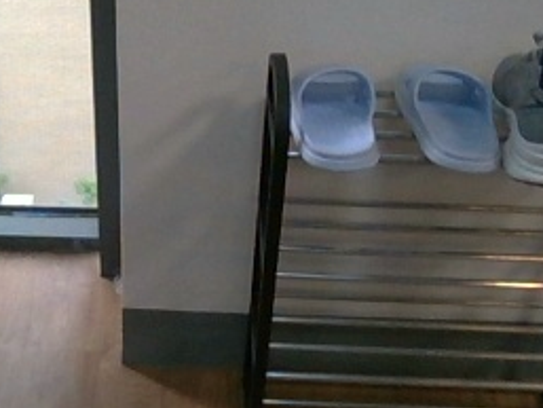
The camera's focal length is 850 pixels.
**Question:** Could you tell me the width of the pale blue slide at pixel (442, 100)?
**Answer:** 93 millimetres

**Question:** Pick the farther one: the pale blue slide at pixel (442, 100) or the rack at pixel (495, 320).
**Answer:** the rack

